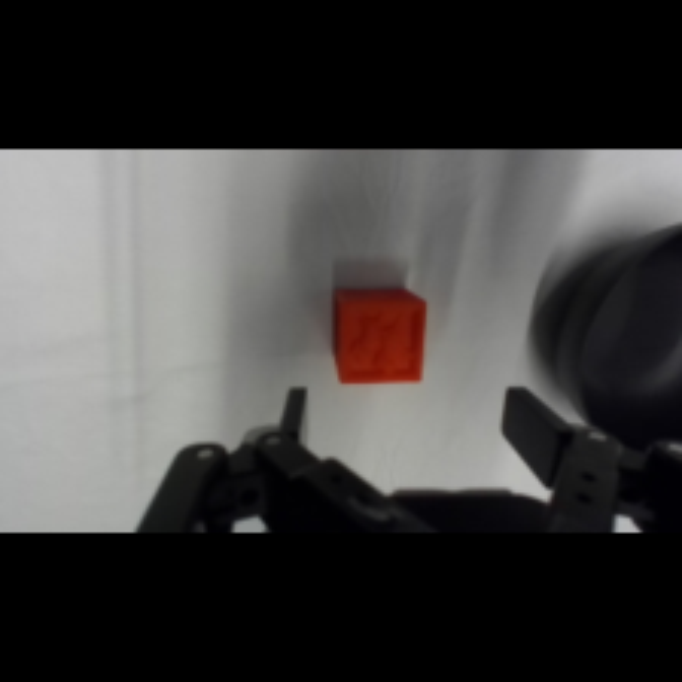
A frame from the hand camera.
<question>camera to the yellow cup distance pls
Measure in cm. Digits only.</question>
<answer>No yellow cup in view.</answer>
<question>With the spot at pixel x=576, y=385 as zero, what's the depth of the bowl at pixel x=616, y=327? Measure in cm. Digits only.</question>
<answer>4.6</answer>
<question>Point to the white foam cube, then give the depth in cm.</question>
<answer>White foam cube not visible.</answer>
